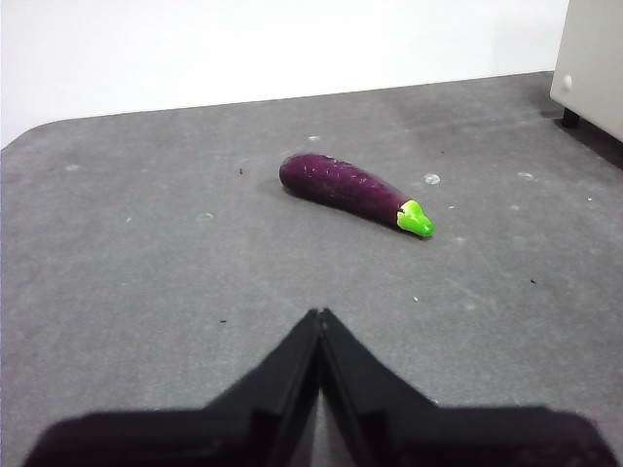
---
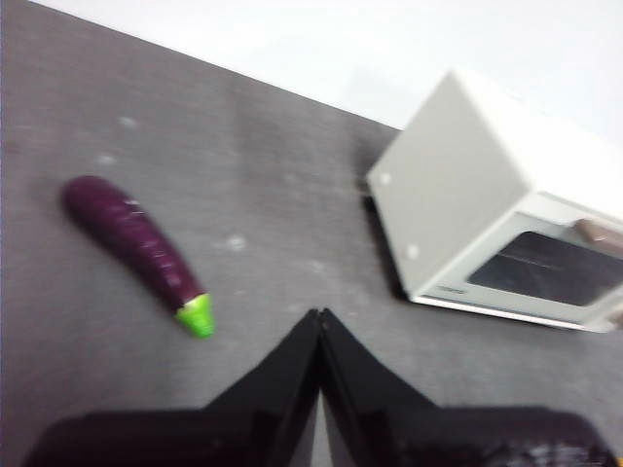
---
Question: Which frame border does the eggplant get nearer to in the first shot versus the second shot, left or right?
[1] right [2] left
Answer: [1] right

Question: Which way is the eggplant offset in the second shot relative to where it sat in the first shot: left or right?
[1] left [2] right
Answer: [1] left

